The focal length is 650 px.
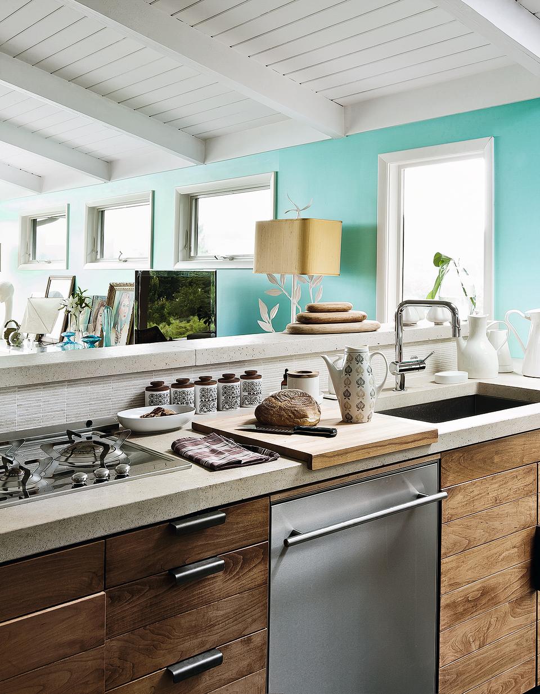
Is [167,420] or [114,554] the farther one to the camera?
[167,420]

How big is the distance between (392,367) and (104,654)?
1.27 m

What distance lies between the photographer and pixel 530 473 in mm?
1868

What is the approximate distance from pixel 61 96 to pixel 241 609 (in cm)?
392

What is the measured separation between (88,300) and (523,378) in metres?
4.48

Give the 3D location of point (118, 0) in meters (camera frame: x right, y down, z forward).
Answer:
(-0.67, -1.55, 2.88)

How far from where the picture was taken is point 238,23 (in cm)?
304

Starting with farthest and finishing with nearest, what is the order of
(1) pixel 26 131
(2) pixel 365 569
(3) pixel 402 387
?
(1) pixel 26 131 > (3) pixel 402 387 > (2) pixel 365 569

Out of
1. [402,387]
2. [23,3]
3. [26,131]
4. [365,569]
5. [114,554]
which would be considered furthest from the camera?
[26,131]

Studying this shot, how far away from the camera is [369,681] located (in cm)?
148

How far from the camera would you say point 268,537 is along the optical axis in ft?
4.19

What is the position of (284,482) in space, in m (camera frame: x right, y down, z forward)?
(0.03, 0.27, 1.29)

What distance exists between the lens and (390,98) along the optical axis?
3.60 m

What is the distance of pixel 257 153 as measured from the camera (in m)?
4.48

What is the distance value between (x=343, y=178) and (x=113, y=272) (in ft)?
8.64

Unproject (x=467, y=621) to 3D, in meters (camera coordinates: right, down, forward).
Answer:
(0.52, 0.72, 1.70)

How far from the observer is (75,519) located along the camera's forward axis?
3.29 ft

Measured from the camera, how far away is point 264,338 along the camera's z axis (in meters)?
2.13

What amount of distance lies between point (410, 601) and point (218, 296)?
3.54 m

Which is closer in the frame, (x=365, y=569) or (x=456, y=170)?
(x=365, y=569)

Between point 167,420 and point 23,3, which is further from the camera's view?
point 23,3

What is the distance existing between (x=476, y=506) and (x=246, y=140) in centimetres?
345

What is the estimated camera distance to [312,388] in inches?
70.8
